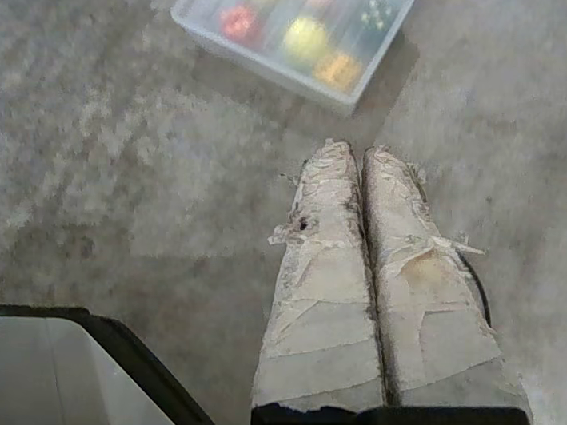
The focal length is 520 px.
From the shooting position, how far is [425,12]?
2.257ft

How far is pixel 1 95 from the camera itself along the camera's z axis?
73.2cm

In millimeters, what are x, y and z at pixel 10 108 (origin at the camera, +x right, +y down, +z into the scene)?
(-377, -145, 727)

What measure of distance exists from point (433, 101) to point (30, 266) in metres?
0.565

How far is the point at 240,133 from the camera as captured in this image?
682 mm

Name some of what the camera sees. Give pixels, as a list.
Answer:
- clear box (389, 24)

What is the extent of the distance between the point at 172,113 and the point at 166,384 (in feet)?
1.256

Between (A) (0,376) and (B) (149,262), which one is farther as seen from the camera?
(B) (149,262)

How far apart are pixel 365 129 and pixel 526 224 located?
0.234 m

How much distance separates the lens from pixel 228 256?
652 millimetres

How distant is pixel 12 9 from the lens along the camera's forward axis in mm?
758

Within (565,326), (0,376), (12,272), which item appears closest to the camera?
(0,376)

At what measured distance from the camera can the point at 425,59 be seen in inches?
26.56

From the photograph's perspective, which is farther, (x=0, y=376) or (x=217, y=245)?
(x=217, y=245)

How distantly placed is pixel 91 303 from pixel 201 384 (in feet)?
0.565

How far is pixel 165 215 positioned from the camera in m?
0.672

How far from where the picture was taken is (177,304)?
0.648 meters

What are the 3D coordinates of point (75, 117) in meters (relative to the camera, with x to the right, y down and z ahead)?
(-0.283, -0.131, 0.713)
